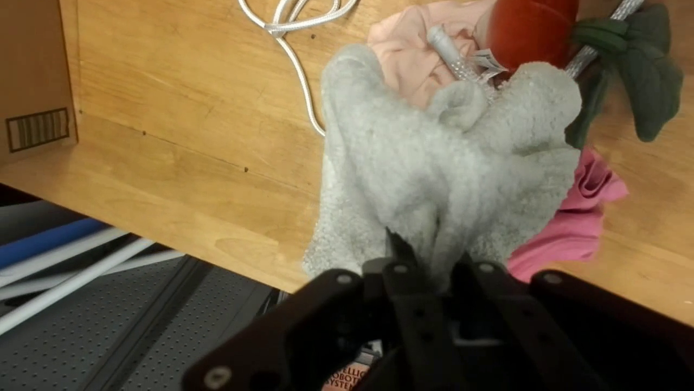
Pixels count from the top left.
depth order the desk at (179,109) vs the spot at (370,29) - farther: the desk at (179,109)
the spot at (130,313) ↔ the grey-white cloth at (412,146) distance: 121 cm
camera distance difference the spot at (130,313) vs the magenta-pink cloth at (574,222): 75 cm
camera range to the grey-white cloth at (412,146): 14 cm
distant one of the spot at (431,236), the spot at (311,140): the spot at (311,140)
